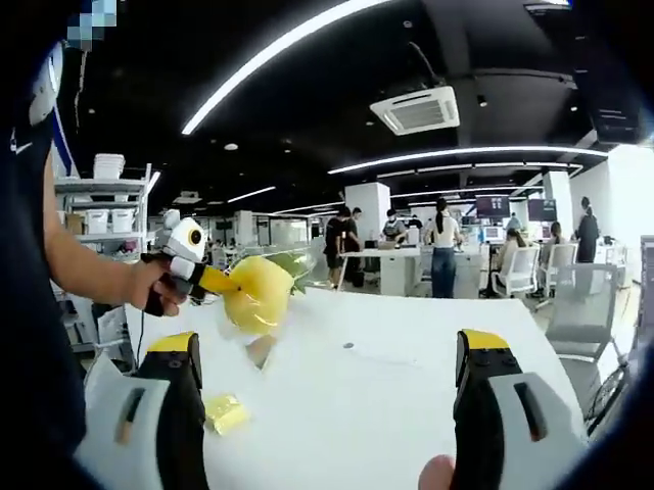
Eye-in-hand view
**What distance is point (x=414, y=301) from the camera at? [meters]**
The estimated depth of point (x=414, y=301) from the camera is 1.05 m.

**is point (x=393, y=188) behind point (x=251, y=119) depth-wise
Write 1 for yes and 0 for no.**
1

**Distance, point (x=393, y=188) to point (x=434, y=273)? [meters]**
The distance of point (x=393, y=188) from point (x=434, y=273) is about 3.88 m.

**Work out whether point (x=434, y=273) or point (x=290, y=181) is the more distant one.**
Checking point (x=434, y=273) against point (x=290, y=181), the farther from the camera turns out to be point (x=290, y=181).

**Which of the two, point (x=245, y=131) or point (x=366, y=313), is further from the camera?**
Checking point (x=245, y=131) against point (x=366, y=313), the farther from the camera turns out to be point (x=245, y=131).

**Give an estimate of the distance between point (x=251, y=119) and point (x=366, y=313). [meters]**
Measured in 3D, the distance from point (x=251, y=119) to point (x=366, y=313) is 2.80 m.

